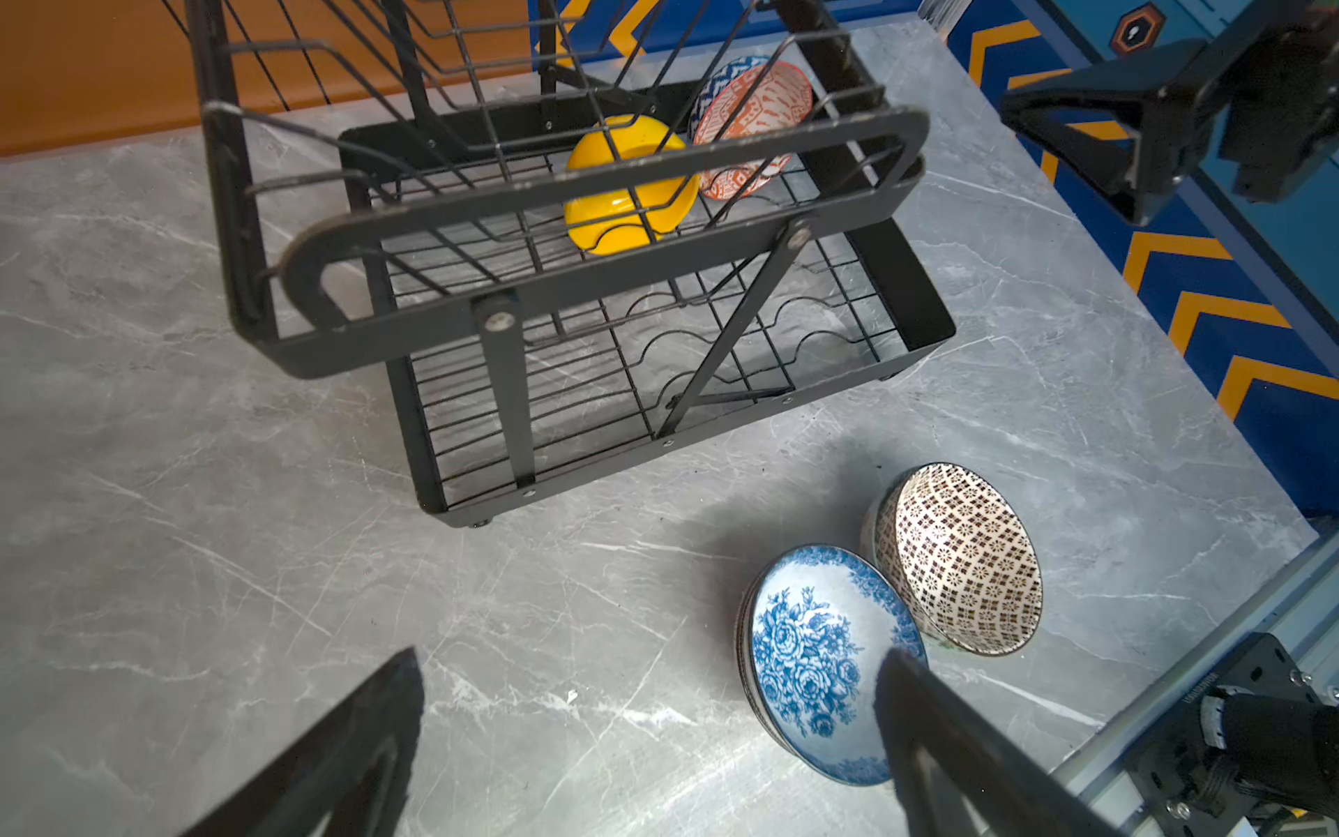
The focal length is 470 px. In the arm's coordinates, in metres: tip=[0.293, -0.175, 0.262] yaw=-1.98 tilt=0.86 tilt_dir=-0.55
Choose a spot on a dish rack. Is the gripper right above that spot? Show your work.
Dish rack: pixel (565, 361)
Where the gripper would land: (587, 634)
Offset right in the image ~ -0.029 m
Offset up in the image ~ 0.191 m
Image right, in the arm's axes = (cos(yaw), sin(yaw)) = (cos(-1.98), sin(-1.98)) = (-0.398, -0.917)
Image up, in the arm's axes = (-sin(yaw), cos(yaw)) = (0.917, -0.398)
Move = offset right * image right + offset up * image up = -0.029 * (-0.398, -0.917) + 0.191 * (0.917, -0.398) = (0.187, -0.049) m
Goal = tip + move = (0.293, -0.175) + (0.187, -0.049) = (0.480, -0.224) m
Length of the move = sqrt(0.187**2 + (-0.049)**2) = 0.193 m
Lined up (within 0.02 m)? 0.193 >= 0.02, so no
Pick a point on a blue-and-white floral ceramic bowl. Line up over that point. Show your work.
Blue-and-white floral ceramic bowl: pixel (825, 617)
Where the gripper would land: (587, 634)
Offset right in the image ~ 0.162 m
Offset up in the image ~ 0.009 m
Image right, in the arm's axes = (cos(yaw), sin(yaw)) = (cos(-1.98), sin(-1.98)) = (-0.398, -0.917)
Image up, in the arm's axes = (-sin(yaw), cos(yaw)) = (0.917, -0.398)
Move = offset right * image right + offset up * image up = 0.162 * (-0.398, -0.917) + 0.009 * (0.917, -0.398) = (-0.056, -0.152) m
Goal = tip + move = (0.293, -0.175) + (-0.056, -0.152) = (0.237, -0.327) m
Length of the move = sqrt((-0.056)**2 + (-0.152)**2) = 0.162 m
Lined up already (within 0.02 m)? 0.162 >= 0.02, so no
